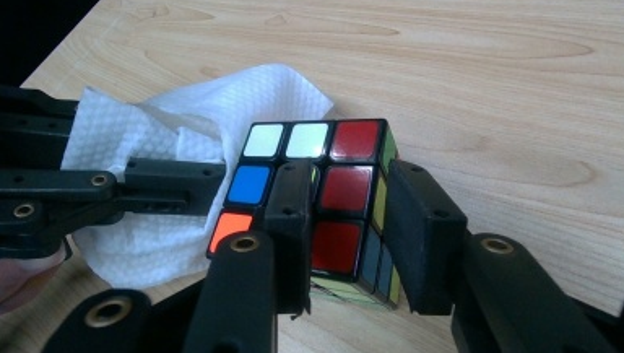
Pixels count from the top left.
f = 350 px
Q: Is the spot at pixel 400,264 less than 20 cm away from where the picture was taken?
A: yes
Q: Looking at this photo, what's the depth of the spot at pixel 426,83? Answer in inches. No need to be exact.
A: approx. 7 in
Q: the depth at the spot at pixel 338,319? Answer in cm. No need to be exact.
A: approx. 15 cm
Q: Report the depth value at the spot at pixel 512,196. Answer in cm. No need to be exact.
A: approx. 15 cm
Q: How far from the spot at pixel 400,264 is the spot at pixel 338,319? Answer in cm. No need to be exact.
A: approx. 7 cm
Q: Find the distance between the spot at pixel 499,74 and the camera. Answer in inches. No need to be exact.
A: approx. 7 in
